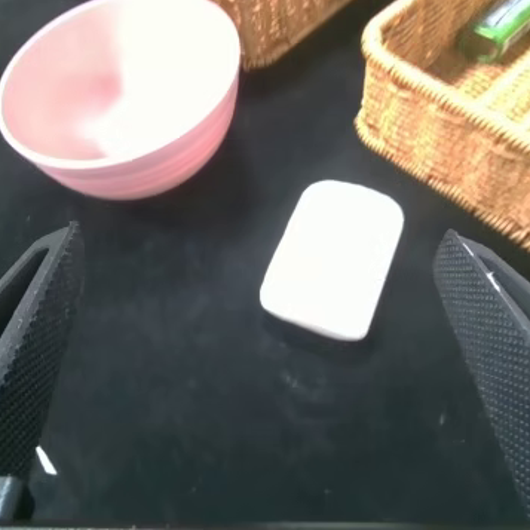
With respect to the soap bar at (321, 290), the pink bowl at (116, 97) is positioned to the left in the frame.
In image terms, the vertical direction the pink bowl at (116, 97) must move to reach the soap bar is down.
